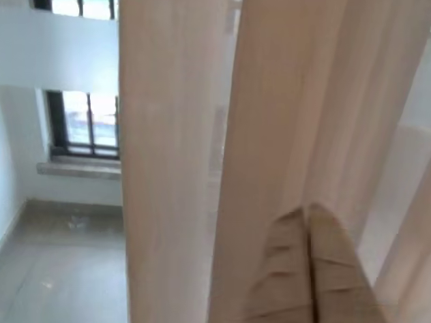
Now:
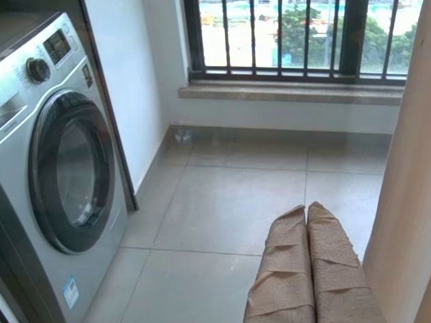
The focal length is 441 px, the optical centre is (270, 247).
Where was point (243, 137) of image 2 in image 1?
[108, 213]
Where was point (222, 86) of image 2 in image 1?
[85, 165]
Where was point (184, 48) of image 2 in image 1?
[44, 123]
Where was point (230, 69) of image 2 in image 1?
[94, 147]
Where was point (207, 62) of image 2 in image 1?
[70, 138]
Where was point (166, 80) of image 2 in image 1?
[23, 155]
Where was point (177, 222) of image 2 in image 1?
[26, 308]
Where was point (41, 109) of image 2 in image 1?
out of view
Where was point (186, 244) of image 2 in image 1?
out of view
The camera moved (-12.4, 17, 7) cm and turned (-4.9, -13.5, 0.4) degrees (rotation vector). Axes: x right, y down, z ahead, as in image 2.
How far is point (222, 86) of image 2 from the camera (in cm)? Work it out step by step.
In image 1: (85, 165)
Lens distortion: small
Corrected for the turn = (85, 165) rotated by (4.9, 13.5, -0.4) degrees = (195, 133)
Disparity in y = 133 - 86 = 47 px
Pixels from centre = 133 - 247 = -114 px
Depth = (focal length * move down - pixels from centre * move ahead) / disparity = (441 * 17 - (-114) * 7) / 47 = (7497 - (-798)) / 47 = 8295 / 47 = 176.5 cm
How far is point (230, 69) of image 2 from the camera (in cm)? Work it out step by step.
In image 1: (94, 147)
Lens distortion: small
Corrected for the turn = (94, 147) rotated by (4.9, 13.5, -0.4) degrees = (203, 115)
Disparity in y = 115 - 69 = 46 px
Pixels from centre = 115 - 247 = -132 px
Depth = (focal length * move down - pixels from centre * move ahead) / disparity = (441 * 17 - (-132) * 7) / 46 = (7497 - (-924)) / 46 = 8421 / 46 = 183.1 cm
